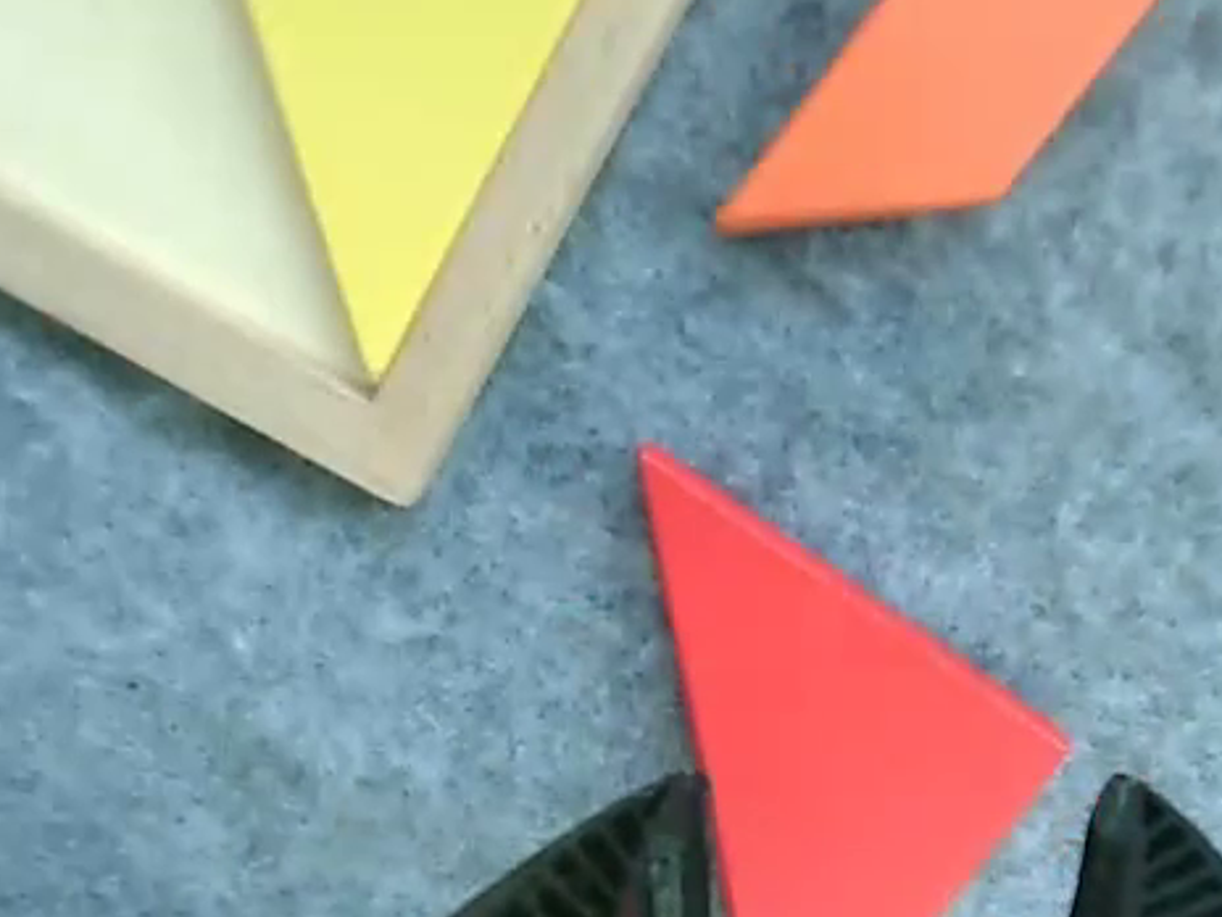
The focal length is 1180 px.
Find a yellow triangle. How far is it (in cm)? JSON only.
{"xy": [401, 83], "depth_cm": 13.5}
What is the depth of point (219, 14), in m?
0.140
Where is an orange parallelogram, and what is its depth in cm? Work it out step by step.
Position in the image: (959, 72)
Edges: (865, 20), (1034, 154)
Apparent size = sqrt((1034 - 865)^2 + (154 - 20)^2) = 216 px
Physical size: about 2.5 cm
Depth = focal length * physical size / apparent size = 1180 * 2.5 / 216 = 13.7 cm
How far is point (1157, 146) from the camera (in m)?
0.149
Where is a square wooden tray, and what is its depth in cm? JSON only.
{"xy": [491, 246], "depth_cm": 14.0}
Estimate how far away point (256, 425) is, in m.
0.143
